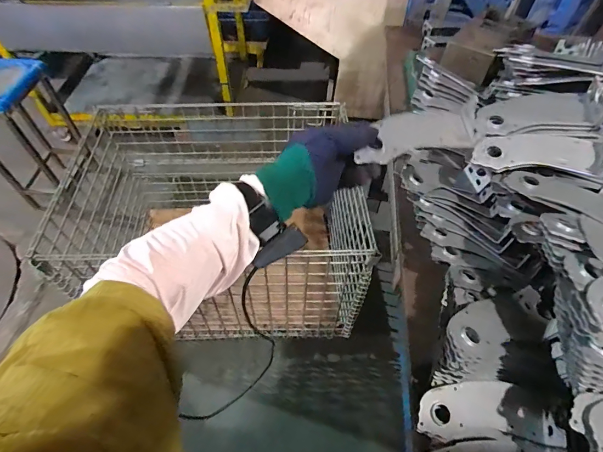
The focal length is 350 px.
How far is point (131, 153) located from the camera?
1211 millimetres

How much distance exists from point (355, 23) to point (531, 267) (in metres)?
1.423

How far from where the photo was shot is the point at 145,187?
136.5 cm

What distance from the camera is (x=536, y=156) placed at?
20.26 inches

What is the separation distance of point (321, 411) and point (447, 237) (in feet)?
2.773

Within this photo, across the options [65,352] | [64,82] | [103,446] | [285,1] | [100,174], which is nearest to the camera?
[103,446]

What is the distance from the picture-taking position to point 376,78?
1.702 metres

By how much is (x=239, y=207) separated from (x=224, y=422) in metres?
0.961

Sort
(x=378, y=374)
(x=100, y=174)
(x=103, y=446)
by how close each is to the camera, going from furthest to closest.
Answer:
(x=378, y=374)
(x=100, y=174)
(x=103, y=446)

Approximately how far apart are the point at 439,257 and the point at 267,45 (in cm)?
210.7

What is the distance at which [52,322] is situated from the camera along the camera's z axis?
24.8 centimetres

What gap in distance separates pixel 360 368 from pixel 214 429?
515mm

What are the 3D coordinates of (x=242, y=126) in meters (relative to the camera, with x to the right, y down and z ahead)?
(-0.205, -0.346, 1.211)

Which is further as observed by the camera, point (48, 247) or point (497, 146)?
point (48, 247)

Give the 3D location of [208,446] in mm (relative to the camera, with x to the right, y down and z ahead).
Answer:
(-280, 662, 1036)

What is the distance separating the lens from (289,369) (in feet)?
3.929

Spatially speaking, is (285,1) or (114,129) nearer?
(114,129)

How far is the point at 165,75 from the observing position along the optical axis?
194.6 cm

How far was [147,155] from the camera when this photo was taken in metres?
1.248

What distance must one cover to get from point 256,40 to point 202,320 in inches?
71.08

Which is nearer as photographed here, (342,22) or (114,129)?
(114,129)

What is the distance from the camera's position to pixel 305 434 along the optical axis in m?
1.111

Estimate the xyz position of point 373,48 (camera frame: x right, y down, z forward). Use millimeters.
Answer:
(334, -824, 1606)
